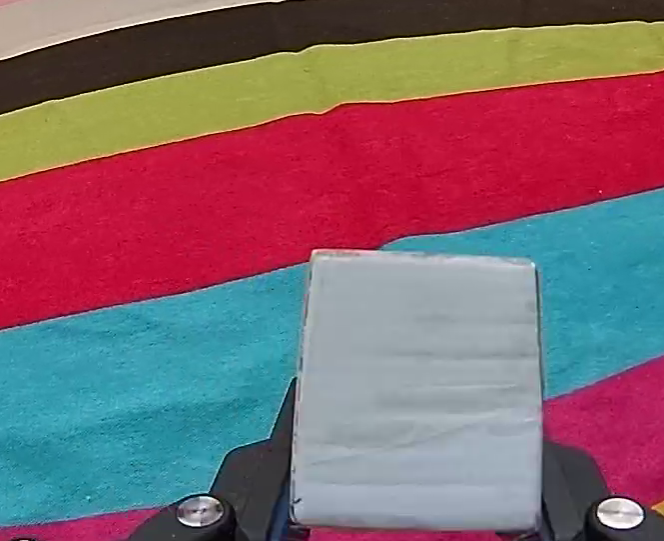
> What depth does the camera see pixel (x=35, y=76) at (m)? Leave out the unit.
0.252
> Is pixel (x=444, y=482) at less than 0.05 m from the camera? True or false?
false
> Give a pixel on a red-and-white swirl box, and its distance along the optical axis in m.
not in view
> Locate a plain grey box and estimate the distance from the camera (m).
(x=415, y=393), 0.079 m
